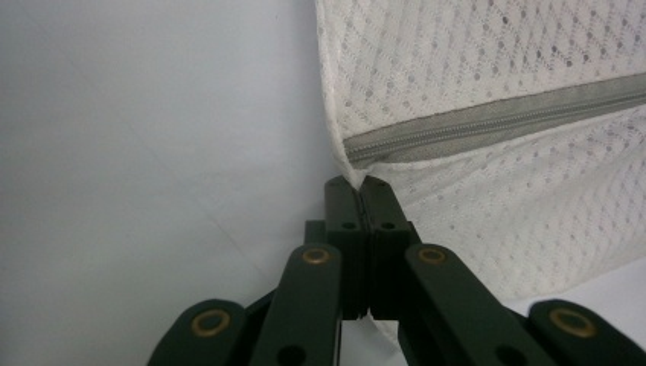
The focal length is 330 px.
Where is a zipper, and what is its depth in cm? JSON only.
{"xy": [488, 118], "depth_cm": 12.0}
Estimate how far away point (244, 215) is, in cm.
11.3
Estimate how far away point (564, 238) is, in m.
0.14
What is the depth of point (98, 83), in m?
0.11
